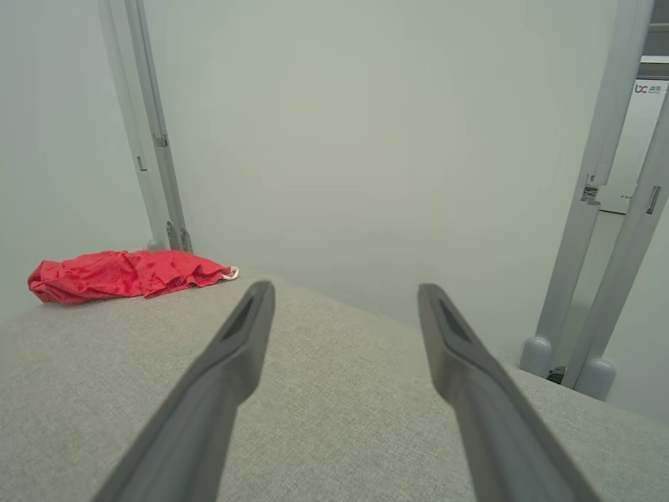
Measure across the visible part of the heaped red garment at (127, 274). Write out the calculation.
True size ≈ 25.1 cm
Edges: (28, 283), (222, 266)
Size in pixels = √((222 − 28)² + (283 − 266)²) = 195 px
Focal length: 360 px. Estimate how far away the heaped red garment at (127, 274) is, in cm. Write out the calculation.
Depth = focal length × true size ÷ size in pixels = 360 × 25.1 ÷ 195 = 46.3 cm
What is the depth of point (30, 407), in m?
0.293
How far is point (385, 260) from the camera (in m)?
0.705
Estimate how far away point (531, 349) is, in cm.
58.6
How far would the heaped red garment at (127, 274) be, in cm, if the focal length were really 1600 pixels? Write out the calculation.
Depth = focal length × true size ÷ size in pixels = 1600 × 25.1 ÷ 195 = 205.9 cm
